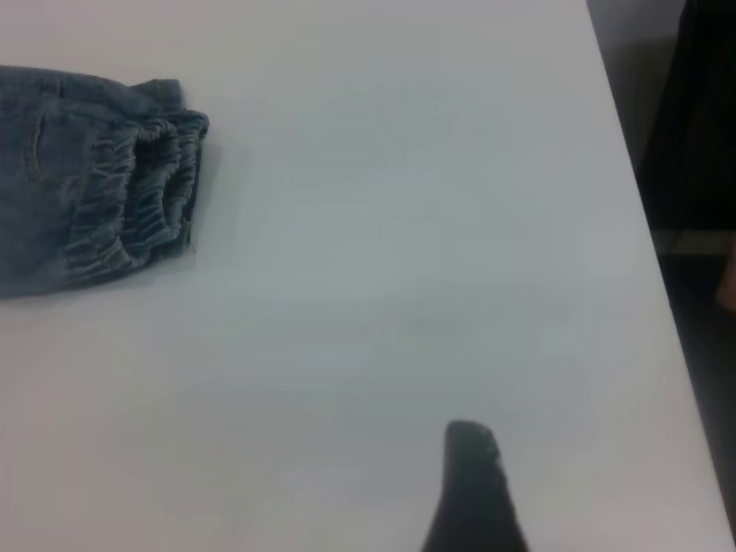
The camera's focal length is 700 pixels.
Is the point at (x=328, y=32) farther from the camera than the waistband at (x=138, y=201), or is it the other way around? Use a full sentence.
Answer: Measured from the camera, the farther of the point at (x=328, y=32) and the waistband at (x=138, y=201) is the point at (x=328, y=32).
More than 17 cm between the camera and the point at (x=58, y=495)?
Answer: yes
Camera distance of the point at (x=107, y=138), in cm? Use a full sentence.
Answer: Looking through the camera, the point at (x=107, y=138) is about 48 cm away.
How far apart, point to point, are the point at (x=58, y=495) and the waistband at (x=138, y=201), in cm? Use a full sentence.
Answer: The vector from the point at (x=58, y=495) to the waistband at (x=138, y=201) has a length of 19 cm.
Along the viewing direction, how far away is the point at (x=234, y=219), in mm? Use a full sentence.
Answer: The point at (x=234, y=219) appears at a camera distance of 517 mm.
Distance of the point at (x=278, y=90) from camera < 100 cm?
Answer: yes
